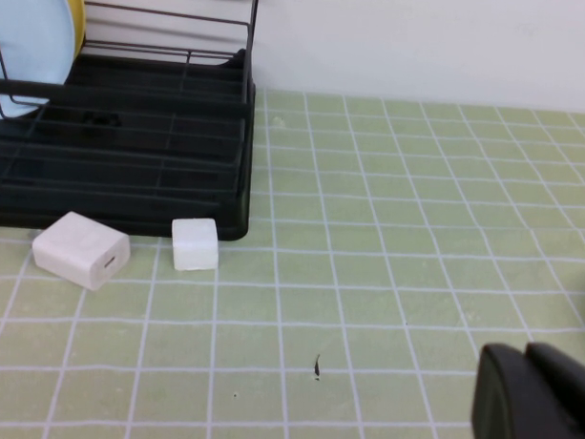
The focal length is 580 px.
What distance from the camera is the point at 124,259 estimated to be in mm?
441

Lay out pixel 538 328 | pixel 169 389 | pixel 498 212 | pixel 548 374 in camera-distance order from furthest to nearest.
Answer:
pixel 498 212
pixel 538 328
pixel 169 389
pixel 548 374

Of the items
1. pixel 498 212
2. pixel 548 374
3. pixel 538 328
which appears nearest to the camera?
pixel 548 374

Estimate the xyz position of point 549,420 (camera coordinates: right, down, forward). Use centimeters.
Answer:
(3.8, 3.0, 8.6)

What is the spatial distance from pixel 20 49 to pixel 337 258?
0.354 m

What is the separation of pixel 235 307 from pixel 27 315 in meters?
0.142

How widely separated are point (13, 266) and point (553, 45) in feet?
2.047

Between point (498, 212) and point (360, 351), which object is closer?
point (360, 351)

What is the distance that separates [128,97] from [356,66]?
0.351 meters

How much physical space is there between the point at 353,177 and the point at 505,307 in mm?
182

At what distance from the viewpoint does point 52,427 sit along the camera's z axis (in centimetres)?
34.4

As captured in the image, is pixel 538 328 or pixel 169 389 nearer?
pixel 169 389

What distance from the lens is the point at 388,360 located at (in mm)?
415

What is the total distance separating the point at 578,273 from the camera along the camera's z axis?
51.1 cm

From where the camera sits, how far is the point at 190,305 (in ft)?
1.385

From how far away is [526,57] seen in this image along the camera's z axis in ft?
2.297

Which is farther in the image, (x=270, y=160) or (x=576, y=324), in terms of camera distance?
(x=270, y=160)

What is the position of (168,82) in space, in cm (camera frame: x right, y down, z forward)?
(-13.1, -14.5, 61.6)

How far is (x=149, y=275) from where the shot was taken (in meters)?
0.436

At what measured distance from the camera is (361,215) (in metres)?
0.521

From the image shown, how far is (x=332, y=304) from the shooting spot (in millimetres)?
443

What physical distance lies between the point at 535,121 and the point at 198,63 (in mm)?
398

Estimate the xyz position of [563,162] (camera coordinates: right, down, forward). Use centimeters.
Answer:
(29.2, -6.1, 63.2)
